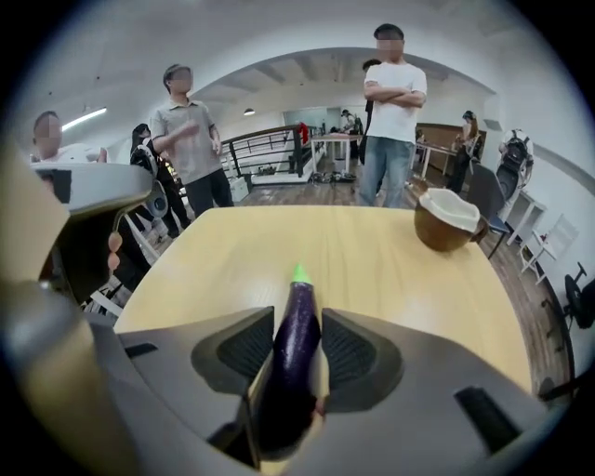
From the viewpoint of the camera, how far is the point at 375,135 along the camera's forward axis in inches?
34.25

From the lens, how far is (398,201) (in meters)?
1.085

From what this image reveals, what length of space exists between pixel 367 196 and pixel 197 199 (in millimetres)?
1500

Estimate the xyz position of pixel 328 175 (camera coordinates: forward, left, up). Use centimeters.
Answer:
(253.3, -54.8, 122.6)

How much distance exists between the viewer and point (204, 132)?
2.496 feet

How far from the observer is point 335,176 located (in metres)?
2.393

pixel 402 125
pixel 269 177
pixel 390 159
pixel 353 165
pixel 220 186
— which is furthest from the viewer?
pixel 353 165

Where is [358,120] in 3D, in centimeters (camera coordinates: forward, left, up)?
(316.2, -167.9, 342.2)

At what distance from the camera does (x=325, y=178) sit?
2.459m

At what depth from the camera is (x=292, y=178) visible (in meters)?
2.617

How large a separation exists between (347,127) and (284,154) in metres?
2.398

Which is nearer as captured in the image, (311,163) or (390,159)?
(390,159)

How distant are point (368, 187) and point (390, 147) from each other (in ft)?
1.332

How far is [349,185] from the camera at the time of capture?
7.466ft

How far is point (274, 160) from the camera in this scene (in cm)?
286.2

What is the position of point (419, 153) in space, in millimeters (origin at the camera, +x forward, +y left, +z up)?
(3538, -4151, 2958)

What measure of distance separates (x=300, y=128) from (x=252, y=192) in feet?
4.947

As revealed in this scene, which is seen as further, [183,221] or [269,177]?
[269,177]

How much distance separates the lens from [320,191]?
218.1 centimetres

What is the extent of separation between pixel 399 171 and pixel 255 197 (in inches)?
83.52

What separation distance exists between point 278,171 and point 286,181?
460 mm

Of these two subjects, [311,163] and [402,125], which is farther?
[311,163]

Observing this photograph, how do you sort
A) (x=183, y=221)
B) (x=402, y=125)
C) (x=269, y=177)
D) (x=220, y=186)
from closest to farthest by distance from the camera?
(x=402, y=125), (x=220, y=186), (x=183, y=221), (x=269, y=177)
